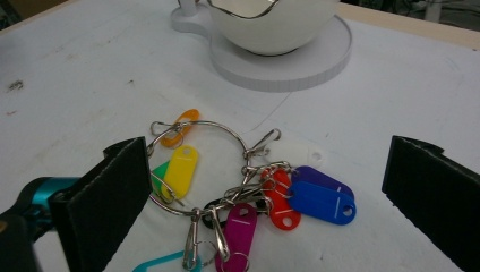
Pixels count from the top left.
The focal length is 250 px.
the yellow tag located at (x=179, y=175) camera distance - 0.196 m.
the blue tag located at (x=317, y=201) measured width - 0.021 m.
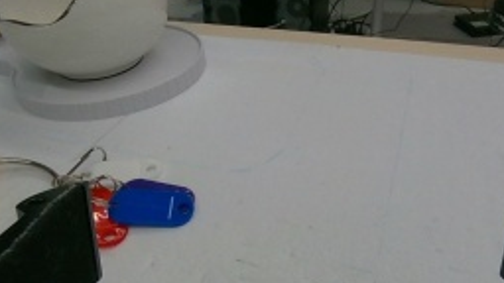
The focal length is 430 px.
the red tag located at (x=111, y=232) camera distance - 0.230 m.
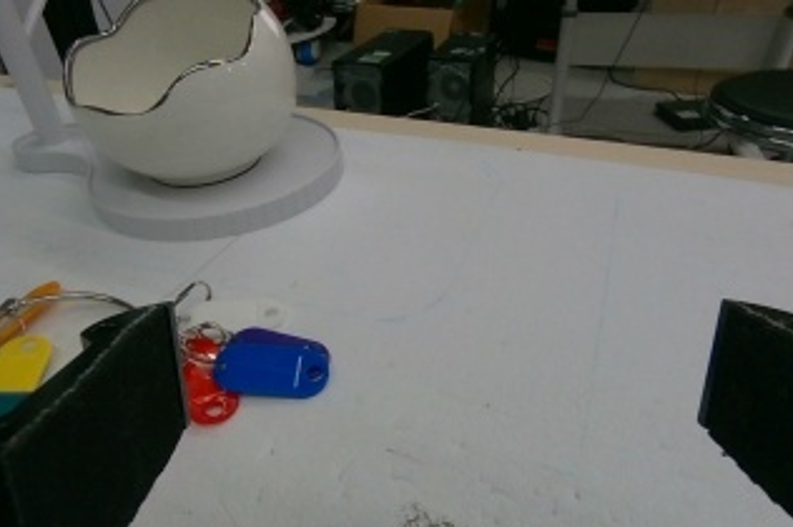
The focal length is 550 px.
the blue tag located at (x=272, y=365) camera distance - 0.219 m.
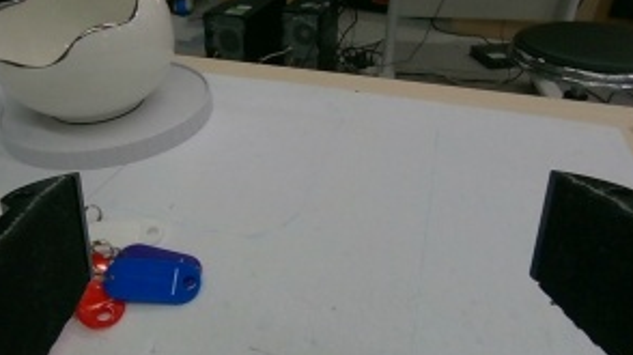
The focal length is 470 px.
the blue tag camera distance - 0.224 m.
